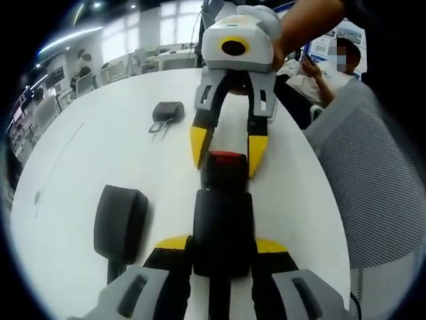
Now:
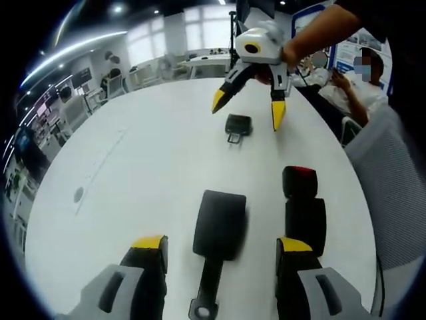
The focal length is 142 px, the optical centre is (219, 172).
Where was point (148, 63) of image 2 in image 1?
[119, 59]
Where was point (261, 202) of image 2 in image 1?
[169, 196]
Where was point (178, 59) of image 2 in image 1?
[148, 54]
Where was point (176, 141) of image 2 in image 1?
[108, 136]
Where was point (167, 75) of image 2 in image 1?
[136, 71]
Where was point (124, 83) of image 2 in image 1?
[94, 81]
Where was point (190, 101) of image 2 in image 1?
[136, 94]
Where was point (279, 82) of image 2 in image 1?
moved
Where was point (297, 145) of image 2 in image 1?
[235, 128]
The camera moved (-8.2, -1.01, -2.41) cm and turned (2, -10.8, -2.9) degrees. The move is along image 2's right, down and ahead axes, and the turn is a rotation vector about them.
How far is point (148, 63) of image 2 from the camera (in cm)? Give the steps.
In image 1: (119, 59)
Lens distortion: too large to triangulate
Depth by eye ≈ 255.7 cm
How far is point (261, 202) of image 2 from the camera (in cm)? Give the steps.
In image 1: (169, 196)
Lens distortion: small
Without the rotation = (169, 196) rotated by (-2, 10.8, 2.9) degrees = (196, 198)
Shift in x = 196 − 261 = -65 px
Pixels from centre = 196 − 219 = -23 px
Depth = (focal length × move right − pixels from centre × move ahead) ÷ shift = (142 × (-8.2) − (-23) × (-2.41)) ÷ (-65) = (-1164.4 − 55.43) ÷ (-65) = -1219.83 ÷ (-65) = 18.8 cm
